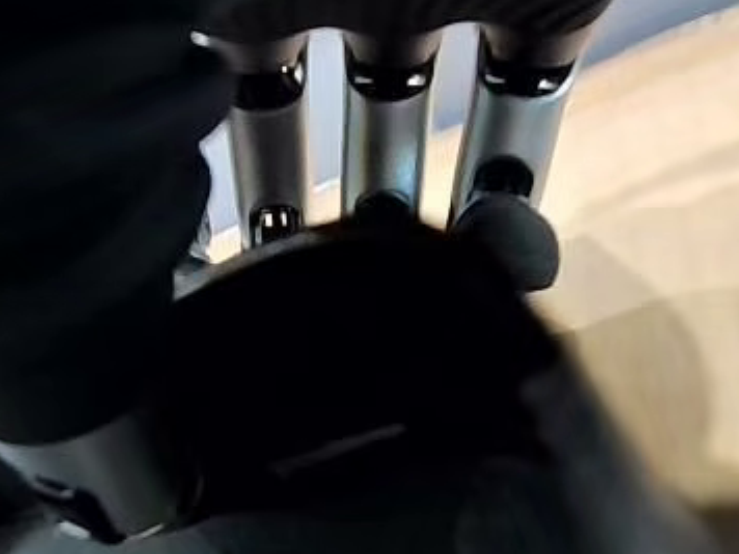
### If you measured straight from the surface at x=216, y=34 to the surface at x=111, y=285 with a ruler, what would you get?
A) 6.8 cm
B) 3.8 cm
B) 3.8 cm

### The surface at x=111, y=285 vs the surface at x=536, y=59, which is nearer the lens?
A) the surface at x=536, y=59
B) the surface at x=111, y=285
B) the surface at x=111, y=285

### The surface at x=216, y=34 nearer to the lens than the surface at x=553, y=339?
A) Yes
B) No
A) Yes

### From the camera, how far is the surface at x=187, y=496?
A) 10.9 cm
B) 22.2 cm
A) 10.9 cm

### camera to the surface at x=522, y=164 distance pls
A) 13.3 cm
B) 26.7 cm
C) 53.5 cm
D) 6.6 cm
A) 13.3 cm

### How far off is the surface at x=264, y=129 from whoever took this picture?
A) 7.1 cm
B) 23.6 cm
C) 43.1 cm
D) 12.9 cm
D) 12.9 cm

